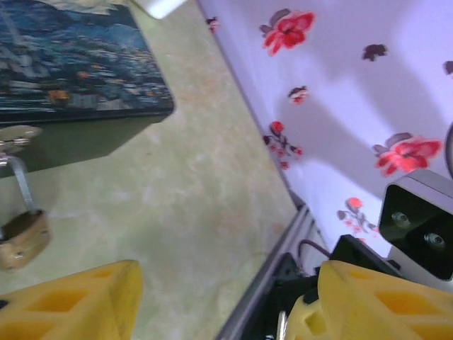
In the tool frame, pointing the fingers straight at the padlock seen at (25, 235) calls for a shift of 118 mm to the left and 38 mm down.
